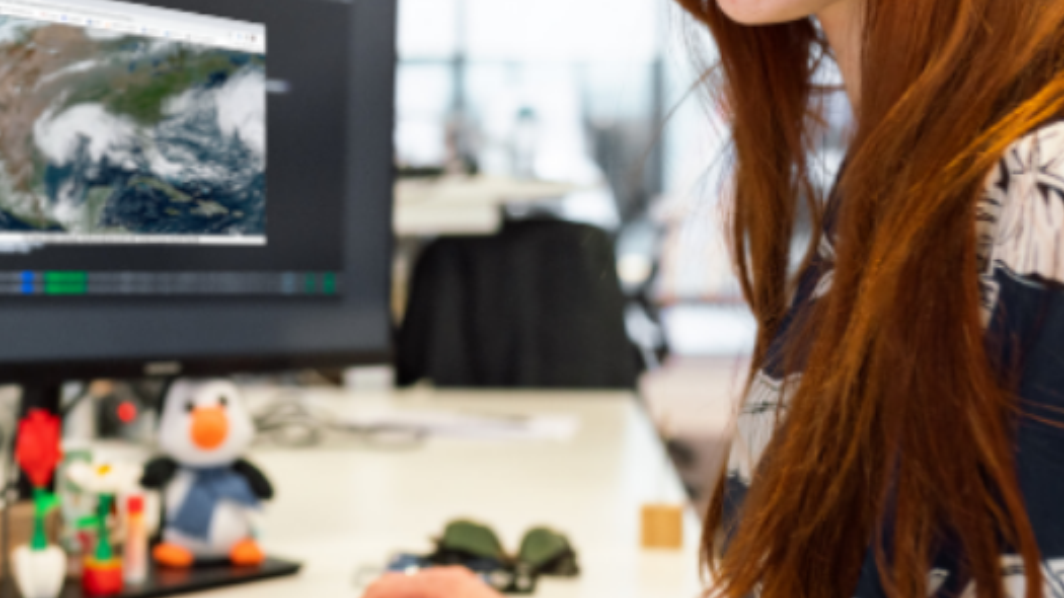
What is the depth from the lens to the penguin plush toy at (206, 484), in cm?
108.4
